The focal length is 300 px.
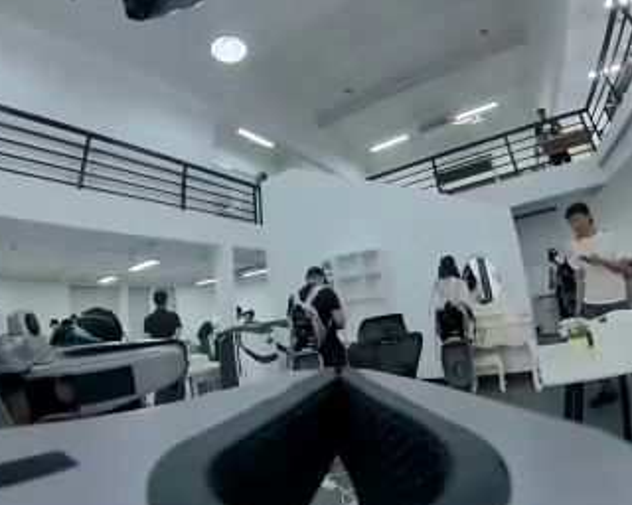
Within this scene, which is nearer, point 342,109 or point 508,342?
point 508,342

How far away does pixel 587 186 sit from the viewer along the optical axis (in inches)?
140.78

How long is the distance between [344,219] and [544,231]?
3878mm

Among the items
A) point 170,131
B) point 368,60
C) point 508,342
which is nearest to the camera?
point 508,342

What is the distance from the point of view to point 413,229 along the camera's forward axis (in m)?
3.643

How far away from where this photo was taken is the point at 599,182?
3.480 m

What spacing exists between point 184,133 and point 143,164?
1189 millimetres

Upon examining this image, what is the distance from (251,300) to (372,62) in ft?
21.554

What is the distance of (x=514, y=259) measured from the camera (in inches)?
119.08

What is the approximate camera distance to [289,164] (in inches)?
307.15

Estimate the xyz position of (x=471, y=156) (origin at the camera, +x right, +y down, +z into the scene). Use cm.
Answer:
(296.0, -181.2, 506.5)

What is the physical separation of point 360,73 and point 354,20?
4.542 ft

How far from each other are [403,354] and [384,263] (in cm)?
208.9

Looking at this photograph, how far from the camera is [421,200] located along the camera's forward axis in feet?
11.824

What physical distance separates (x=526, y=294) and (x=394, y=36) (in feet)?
16.782

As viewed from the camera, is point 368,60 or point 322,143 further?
point 322,143

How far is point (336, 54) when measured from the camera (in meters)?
5.155

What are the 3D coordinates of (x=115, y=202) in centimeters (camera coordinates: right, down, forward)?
(-251.0, -58.4, 336.1)

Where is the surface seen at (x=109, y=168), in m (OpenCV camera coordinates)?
(-2.812, -1.077, 3.555)

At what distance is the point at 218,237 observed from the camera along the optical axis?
439.7 centimetres

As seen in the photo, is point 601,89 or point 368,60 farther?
point 368,60

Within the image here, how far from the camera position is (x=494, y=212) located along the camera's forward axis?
3176 millimetres

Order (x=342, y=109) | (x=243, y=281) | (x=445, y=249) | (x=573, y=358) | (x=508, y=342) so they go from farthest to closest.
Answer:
(x=243, y=281) → (x=342, y=109) → (x=445, y=249) → (x=508, y=342) → (x=573, y=358)
